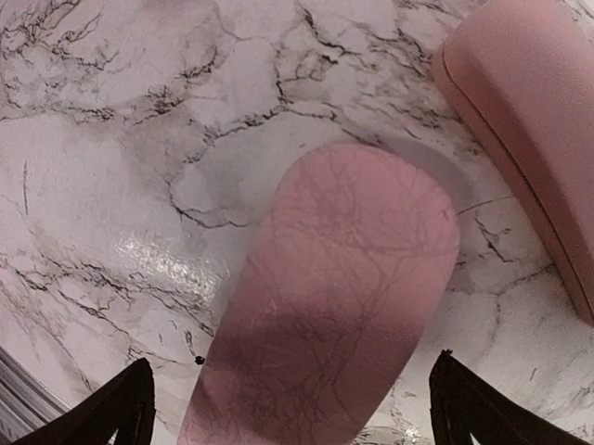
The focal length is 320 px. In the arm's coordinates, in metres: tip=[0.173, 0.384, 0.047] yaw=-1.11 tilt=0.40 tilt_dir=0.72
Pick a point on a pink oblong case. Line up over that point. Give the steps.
Pink oblong case: pixel (334, 297)
Spot straight below the gripper: (292, 382)
Gap right in the picture ≈ 0.012 m
Gap up in the picture ≈ 0.031 m
Picture right, in the arm's axes = (cos(yaw), sin(yaw)) = (cos(-1.11), sin(-1.11)) = (0.445, -0.896)
Picture up, in the arm's axes = (-sin(yaw), cos(yaw)) = (0.896, 0.445)
Move = gap right × picture right + gap up × picture up = 0.012 × (0.445, -0.896) + 0.031 × (0.896, 0.445) = (0.033, 0.003) m
New position = tip + move = (0.173, 0.384) + (0.033, 0.003) = (0.206, 0.387) m
Length of the move = √(0.033² + 0.003²) = 0.033 m
Lined up already (within 0.02 m)? 0.033 ≥ 0.02, so no
